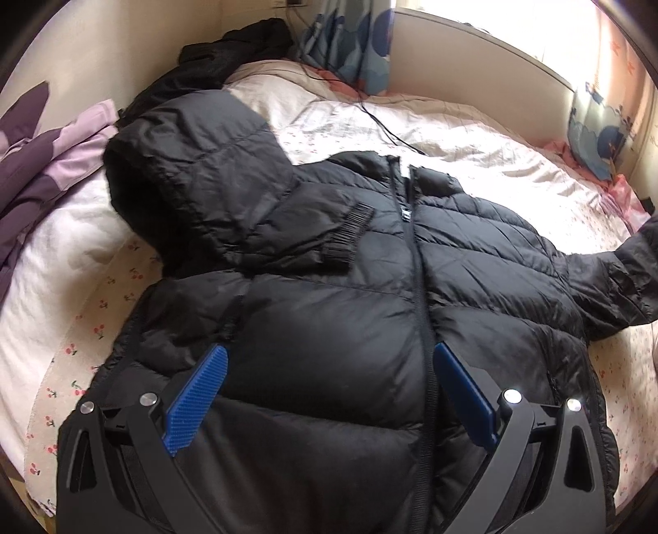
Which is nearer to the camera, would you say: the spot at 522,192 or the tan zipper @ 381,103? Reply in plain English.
There isn't a tan zipper in this view.
If you measured straight from the spot at 506,307 to the jacket @ 350,312 with a ruler, what would you get? Use cm. No need to be exact. Reply in plain English.
16cm or so.
